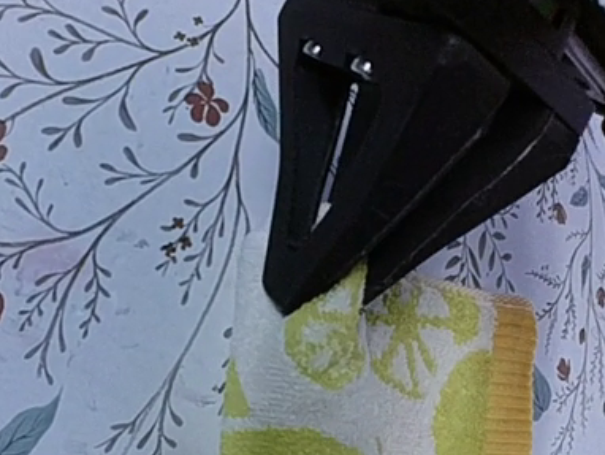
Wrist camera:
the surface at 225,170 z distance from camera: 17.0 centimetres
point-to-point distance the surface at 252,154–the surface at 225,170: 1.2 centimetres
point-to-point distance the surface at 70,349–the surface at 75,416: 1.8 centimetres
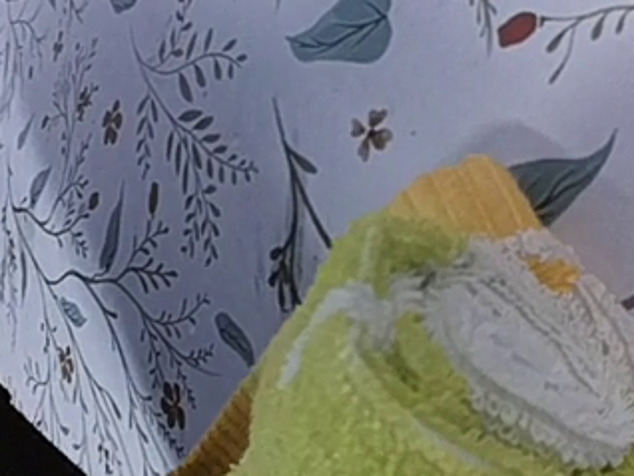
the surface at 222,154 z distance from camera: 17.7 centimetres
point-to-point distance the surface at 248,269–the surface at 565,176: 8.6 centimetres
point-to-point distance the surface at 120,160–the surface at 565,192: 16.6 centimetres
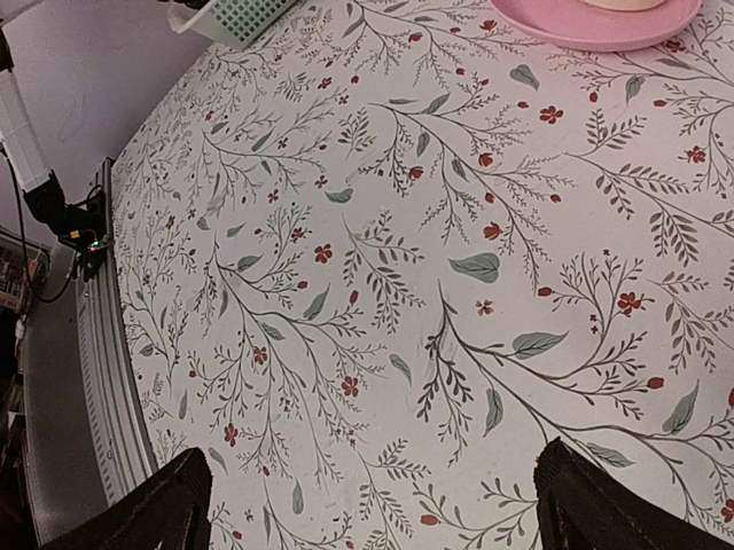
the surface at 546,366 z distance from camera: 19.9 centimetres
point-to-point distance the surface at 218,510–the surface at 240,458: 5.8 centimetres
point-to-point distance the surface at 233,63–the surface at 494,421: 57.6 centimetres
